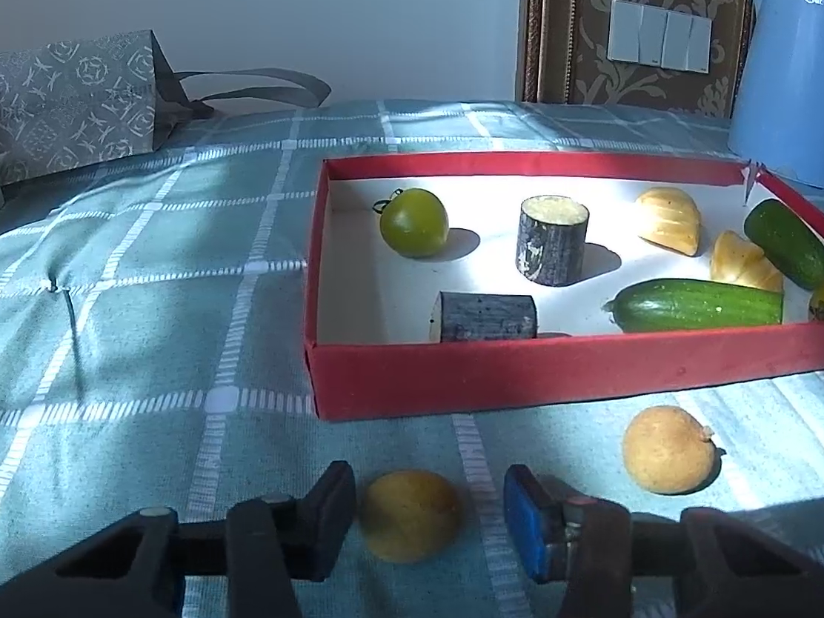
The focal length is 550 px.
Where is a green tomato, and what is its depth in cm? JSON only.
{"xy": [413, 220], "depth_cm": 26.4}
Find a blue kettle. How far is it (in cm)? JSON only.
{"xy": [800, 123], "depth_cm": 43.7}
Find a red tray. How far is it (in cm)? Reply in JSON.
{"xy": [372, 361], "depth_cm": 17.3}
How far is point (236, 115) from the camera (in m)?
0.544
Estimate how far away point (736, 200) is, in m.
0.358
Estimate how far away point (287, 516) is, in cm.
10.0
